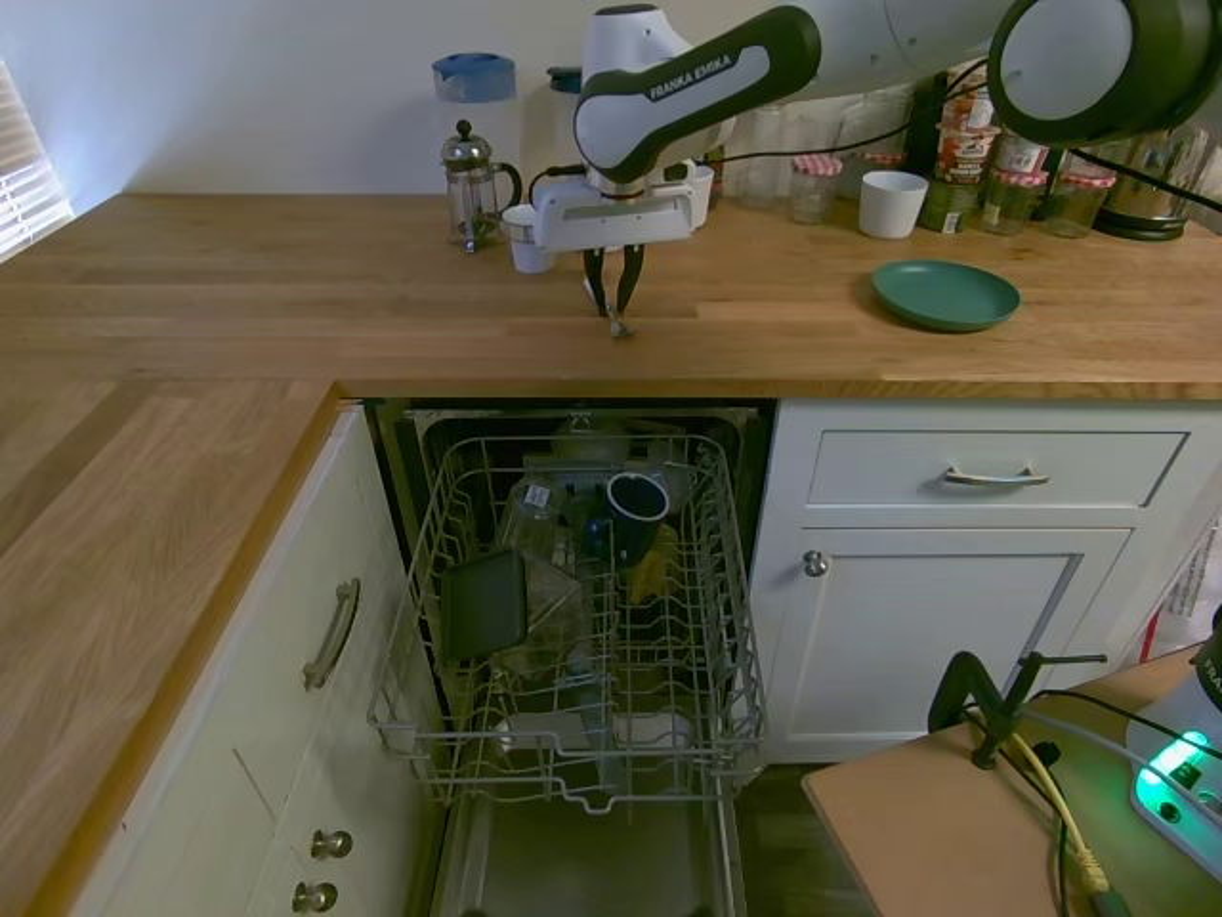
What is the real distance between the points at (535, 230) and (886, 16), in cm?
45.0
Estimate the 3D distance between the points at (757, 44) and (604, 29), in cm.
23.3
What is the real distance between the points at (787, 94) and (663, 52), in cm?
19.9
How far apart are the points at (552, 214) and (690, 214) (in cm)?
17.1
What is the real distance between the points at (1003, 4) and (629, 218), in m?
0.463
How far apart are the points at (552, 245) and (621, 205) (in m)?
0.093
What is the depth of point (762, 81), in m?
0.596
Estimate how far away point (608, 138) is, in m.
0.693
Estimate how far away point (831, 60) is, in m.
0.577
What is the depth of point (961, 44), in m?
0.541
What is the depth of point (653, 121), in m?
0.665
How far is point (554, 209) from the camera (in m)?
0.866
